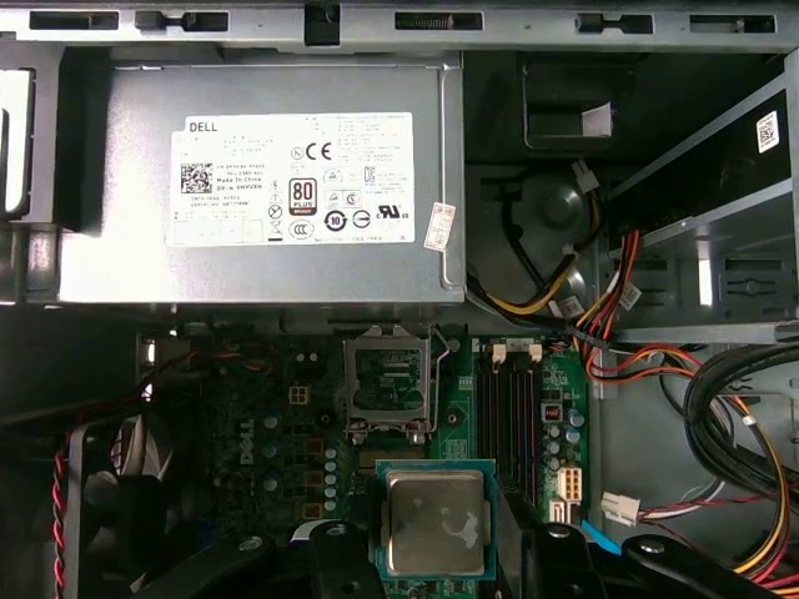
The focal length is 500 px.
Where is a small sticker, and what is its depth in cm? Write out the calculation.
Pixel: (442, 217)
Opposite edges: (434, 250), (445, 205)
Apparent size = √((445 − 434)² + (250 − 205)²) = 46 px
Physical size ≈ 1.5 cm
Distance from the camera = focal length × physical size / apparent size = 500 × 1.5 / 46 = 16.3 cm
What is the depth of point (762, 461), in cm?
27.2
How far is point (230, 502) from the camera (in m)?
0.29
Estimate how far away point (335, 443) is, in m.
0.29
